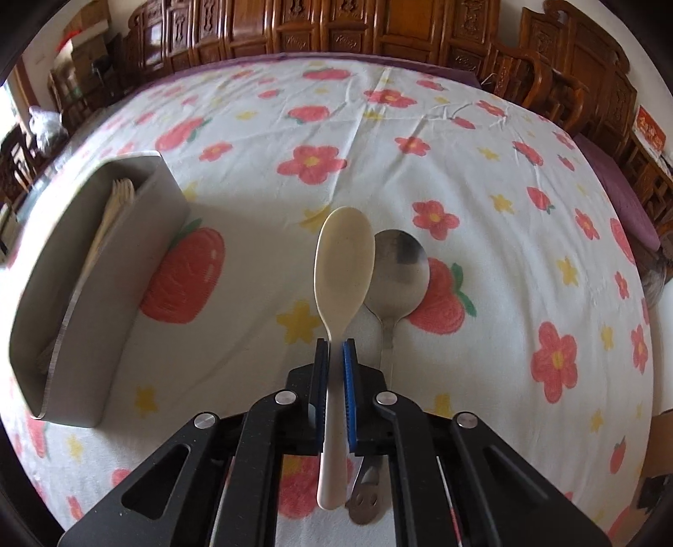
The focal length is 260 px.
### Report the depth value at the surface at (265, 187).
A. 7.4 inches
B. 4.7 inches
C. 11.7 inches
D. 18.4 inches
A

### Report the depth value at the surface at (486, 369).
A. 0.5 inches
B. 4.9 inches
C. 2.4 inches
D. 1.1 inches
B

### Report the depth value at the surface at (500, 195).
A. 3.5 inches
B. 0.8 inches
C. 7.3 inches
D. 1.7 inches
C

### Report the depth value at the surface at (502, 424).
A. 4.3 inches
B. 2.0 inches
A

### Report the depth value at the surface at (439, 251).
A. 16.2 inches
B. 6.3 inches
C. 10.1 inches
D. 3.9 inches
B

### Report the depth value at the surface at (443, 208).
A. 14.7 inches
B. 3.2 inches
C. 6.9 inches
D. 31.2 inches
C

